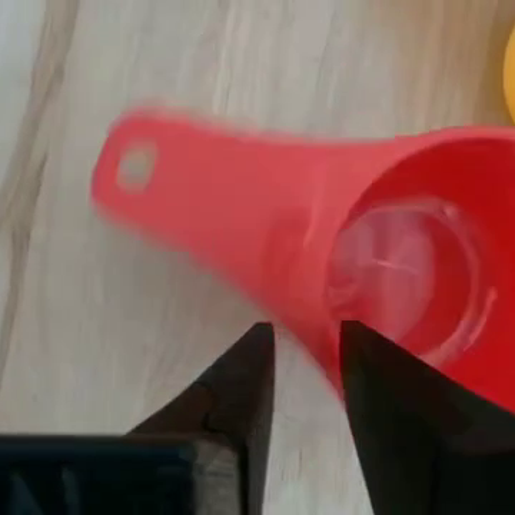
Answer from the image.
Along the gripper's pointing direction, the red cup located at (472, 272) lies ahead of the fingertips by 3.6 cm.
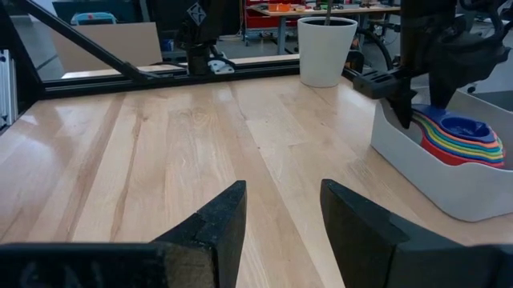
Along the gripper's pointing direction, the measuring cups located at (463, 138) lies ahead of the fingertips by 18.9 cm.
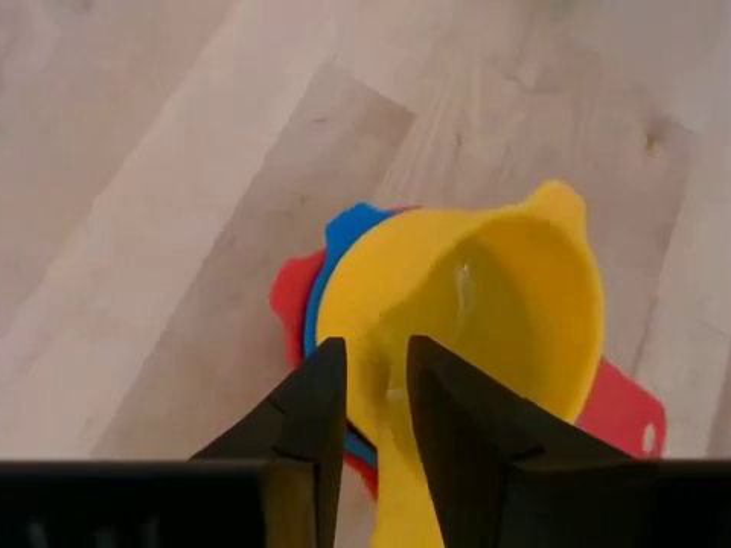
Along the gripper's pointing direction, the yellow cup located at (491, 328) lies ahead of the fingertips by 4.0 cm.
